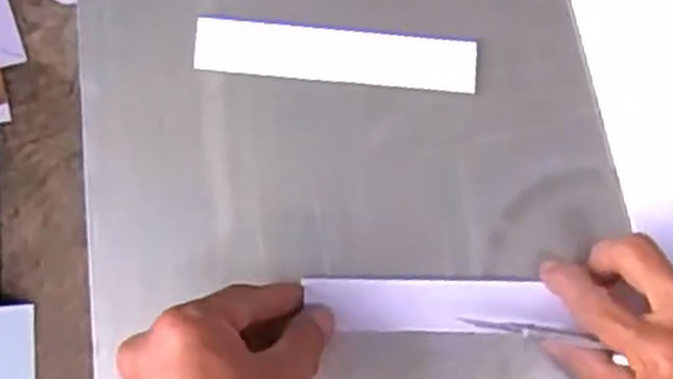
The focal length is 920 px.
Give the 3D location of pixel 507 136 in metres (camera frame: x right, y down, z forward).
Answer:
(0.092, -0.029, 0.490)

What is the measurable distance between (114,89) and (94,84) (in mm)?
11

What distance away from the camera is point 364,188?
490mm

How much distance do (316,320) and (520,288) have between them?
0.351 feet

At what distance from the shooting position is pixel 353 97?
48.8 cm

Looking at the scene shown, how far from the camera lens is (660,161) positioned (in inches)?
19.21

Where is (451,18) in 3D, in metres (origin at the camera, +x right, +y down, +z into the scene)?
(0.062, -0.092, 0.491)

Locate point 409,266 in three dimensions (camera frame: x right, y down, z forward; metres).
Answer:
(0.039, 0.041, 0.489)

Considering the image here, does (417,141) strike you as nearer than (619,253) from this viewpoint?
No

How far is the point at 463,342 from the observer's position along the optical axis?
0.482 metres

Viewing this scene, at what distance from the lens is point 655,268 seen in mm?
424

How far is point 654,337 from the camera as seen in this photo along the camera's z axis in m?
0.409

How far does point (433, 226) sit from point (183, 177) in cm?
13.5

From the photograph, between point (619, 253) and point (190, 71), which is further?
point (190, 71)

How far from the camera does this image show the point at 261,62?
19.05 inches

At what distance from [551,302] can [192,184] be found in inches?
7.65

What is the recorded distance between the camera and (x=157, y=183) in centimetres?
48.1

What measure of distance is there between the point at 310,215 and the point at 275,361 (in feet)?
0.319

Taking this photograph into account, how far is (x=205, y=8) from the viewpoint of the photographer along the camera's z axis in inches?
19.15

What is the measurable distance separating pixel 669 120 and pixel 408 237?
154 mm
